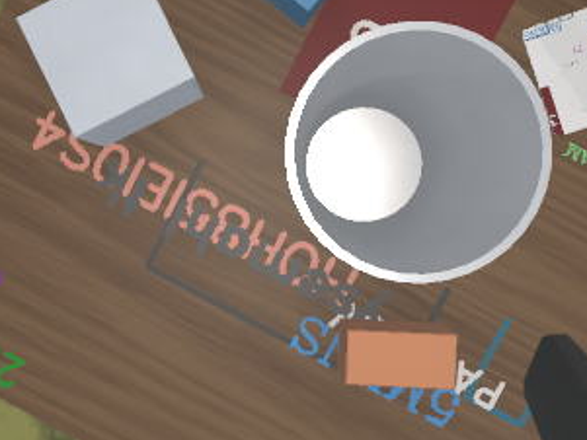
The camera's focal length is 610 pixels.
Prompt: Which of the block at (110, 55) and the point at (521, 437) is at the greater distance from the camera?
(A) the point at (521, 437)
(B) the block at (110, 55)
Response: (A) the point at (521, 437)

Prompt: How far is the cup at (418, 152) from me, looking through this camera?
(A) 301 mm
(B) 468 mm
Response: (A) 301 mm

Prompt: Checking: how far is the point at (443, 199) from my camera right now?
(A) 270 mm
(B) 145 mm
Response: (A) 270 mm

Prompt: Can you tell me whether the point at (151, 357) or the point at (416, 88) is closer to the camera?
(A) the point at (151, 357)
(B) the point at (416, 88)
Response: (B) the point at (416, 88)

Prompt: How far away does the point at (537, 222) sit from the point where this was shot?
(A) 598 mm
(B) 162 mm
(C) 311 mm
Response: (C) 311 mm

Prompt: Find the distance between the point at (297, 384) and the camera.
(A) 306 mm
(B) 141 mm
Response: (A) 306 mm

